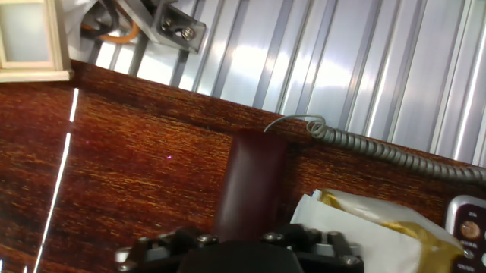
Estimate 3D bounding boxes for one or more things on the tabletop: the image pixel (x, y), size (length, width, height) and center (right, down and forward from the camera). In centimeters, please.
1. dark red case: [248, 202]; [9.0, 4.7, 2.9]; [0.7, 4.1, 28.7] cm

